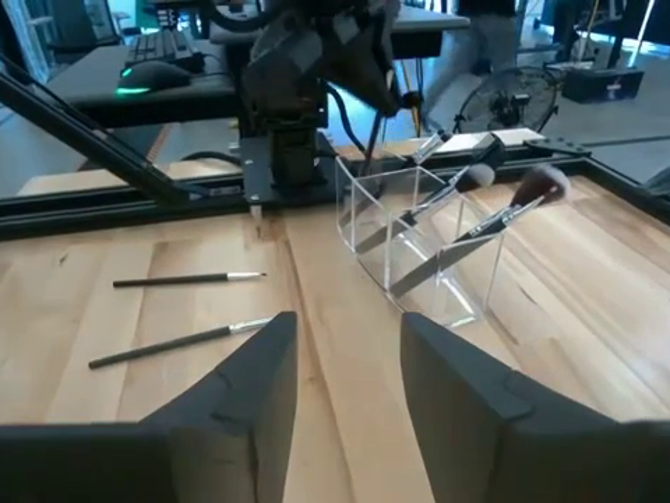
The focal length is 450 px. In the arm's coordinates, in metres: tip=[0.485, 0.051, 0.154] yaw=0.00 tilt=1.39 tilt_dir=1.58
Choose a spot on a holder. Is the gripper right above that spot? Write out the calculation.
Holder: at (418, 287)
Spot straight below the gripper: below the picture
Error right in the picture ~ 0.073 m
Error up in the picture ~ 0.232 m
Picture right, in the arm's axes = (cos(yaw), sin(yaw)) = (cos(0.00), sin(0.00)) = (1.000, 0.000)
Picture up, in the arm's axes = (-sin(yaw), cos(yaw)) = (0.000, 1.000)
Move = error right * picture right + error up * picture up = 0.073 * (1.000, 0.000) + 0.232 * (0.000, 1.000) = (0.073, 0.232) m
Goal = tip + move = (0.485, 0.051) + (0.073, 0.232) = (0.558, 0.283) m
Length of the move = sqrt(0.073**2 + 0.232**2) = 0.243 m
Lined up (within 0.02 m)? 0.243 >= 0.02, so no
